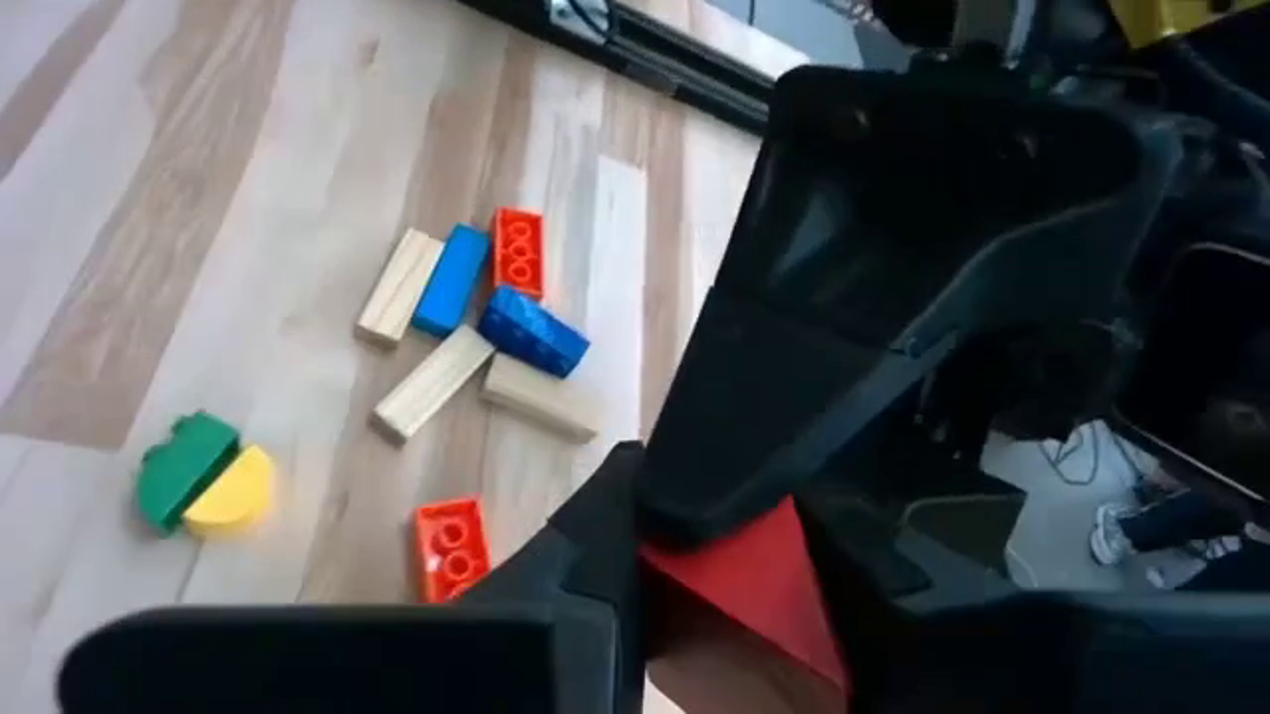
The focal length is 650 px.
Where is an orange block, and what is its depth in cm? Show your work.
Pixel: (451, 544)
Edge pixels: (417, 553), (486, 547)
Span in pixels = sqrt((486 - 417)**2 + (553 - 547)**2) = 69 px
Actual span ~ 3.4 cm
Distance = focal length * actual span / span in pixels = 650 * 3.4 / 69 = 32.0 cm
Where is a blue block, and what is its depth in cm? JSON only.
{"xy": [457, 274], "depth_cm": 39.7}
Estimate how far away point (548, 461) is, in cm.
38.7
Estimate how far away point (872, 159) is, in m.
0.103
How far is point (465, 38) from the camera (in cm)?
51.4
